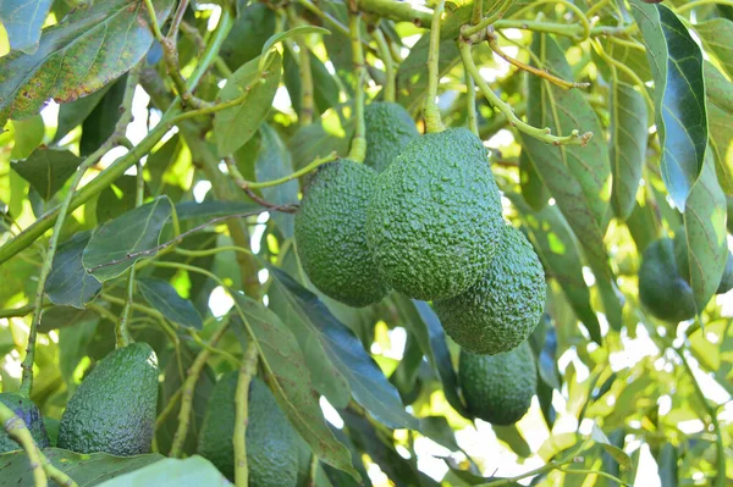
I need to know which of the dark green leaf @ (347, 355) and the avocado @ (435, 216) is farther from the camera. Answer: The dark green leaf.
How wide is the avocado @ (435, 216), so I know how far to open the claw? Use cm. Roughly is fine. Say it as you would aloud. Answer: Seven centimetres.
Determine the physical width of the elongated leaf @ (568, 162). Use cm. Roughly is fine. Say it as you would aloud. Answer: Five centimetres.
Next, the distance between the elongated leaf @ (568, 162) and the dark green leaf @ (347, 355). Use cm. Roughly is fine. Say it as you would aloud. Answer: Nineteen centimetres.
